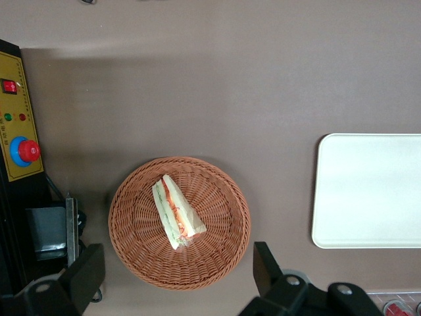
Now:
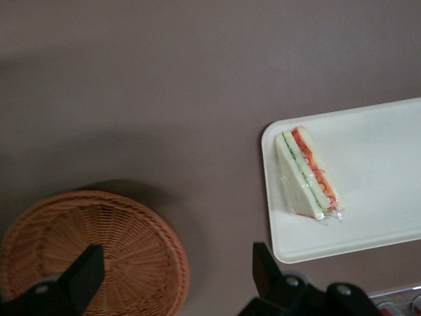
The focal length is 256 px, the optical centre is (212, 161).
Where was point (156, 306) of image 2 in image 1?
[213, 262]
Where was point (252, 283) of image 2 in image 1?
[289, 261]
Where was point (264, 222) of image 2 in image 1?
[308, 210]
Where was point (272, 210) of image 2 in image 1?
[316, 202]
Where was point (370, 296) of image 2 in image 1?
[383, 292]
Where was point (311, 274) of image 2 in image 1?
[338, 263]
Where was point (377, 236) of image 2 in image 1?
[397, 240]
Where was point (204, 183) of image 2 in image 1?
[269, 171]
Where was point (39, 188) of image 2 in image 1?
[147, 152]
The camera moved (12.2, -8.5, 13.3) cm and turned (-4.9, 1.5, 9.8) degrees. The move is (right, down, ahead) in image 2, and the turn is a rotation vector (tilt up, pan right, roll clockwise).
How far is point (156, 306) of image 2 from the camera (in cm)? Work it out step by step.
Match in image 1: (213, 262)
Lens distortion: small
With the camera's turn undone = (213, 262) rotated by (4.9, -1.5, -9.8) degrees = (221, 236)
Parallax in y = 236 - 306 = -70 px
Pixels from centre = 236 - 161 = 75 px
Depth = (focal length * move down - pixels from centre * move ahead) / parallax = (256 * (-8.5) - 75 * 13.3) / (-70) = (-2176 - 997.5) / (-70) = -3173.5 / (-70) = 45.3 cm
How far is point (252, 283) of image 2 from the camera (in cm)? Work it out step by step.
Match in image 1: (289, 261)
Lens distortion: small
With the camera's turn undone = (289, 261) rotated by (4.9, -1.5, -9.8) degrees = (293, 223)
Parallax in y = 223 - 283 = -60 px
Pixels from centre = 223 - 161 = 62 px
Depth = (focal length * move down - pixels from centre * move ahead) / parallax = (256 * (-8.5) - 62 * 13.3) / (-60) = (-2176 - 824.6) / (-60) = -3000.6 / (-60) = 50.0 cm
